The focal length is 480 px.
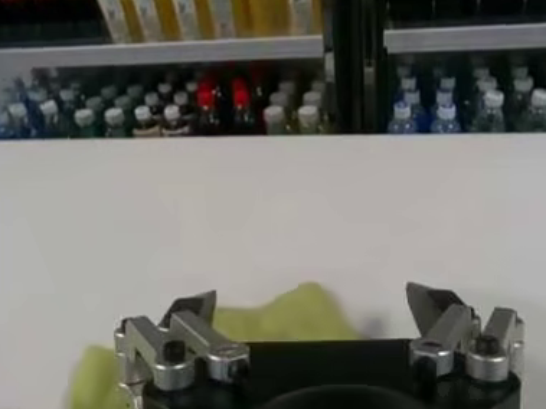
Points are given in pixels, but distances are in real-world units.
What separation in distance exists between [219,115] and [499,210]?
2.514ft

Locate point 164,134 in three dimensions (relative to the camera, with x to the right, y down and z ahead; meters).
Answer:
(-0.224, -0.146, 1.013)

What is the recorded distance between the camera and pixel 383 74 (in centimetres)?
80.8

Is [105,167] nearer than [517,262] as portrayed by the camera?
No

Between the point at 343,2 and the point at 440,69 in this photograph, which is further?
the point at 440,69

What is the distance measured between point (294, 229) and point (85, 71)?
1.085 meters

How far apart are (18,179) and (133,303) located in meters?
0.197

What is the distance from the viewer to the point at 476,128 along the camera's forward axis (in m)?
0.871

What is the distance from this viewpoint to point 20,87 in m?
1.217

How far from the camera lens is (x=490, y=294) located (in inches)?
9.42

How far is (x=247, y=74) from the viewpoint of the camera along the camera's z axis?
1041mm

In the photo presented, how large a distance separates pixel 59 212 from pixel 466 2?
716mm

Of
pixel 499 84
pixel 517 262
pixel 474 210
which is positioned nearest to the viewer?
pixel 517 262

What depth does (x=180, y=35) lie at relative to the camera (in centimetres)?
90.7

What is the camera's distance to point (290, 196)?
0.328m

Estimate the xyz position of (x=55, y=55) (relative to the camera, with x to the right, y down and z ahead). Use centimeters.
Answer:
(-42.8, -29.4, 96.3)

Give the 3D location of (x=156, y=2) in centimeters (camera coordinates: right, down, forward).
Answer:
(-21.1, -36.8, 87.6)

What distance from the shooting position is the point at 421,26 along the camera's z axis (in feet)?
2.553

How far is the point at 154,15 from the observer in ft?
2.917

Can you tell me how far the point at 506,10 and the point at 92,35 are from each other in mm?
763

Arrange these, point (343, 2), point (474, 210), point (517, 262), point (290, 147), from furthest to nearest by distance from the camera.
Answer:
point (343, 2), point (290, 147), point (474, 210), point (517, 262)

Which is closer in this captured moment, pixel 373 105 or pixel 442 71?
pixel 373 105

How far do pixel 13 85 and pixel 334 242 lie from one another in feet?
3.938
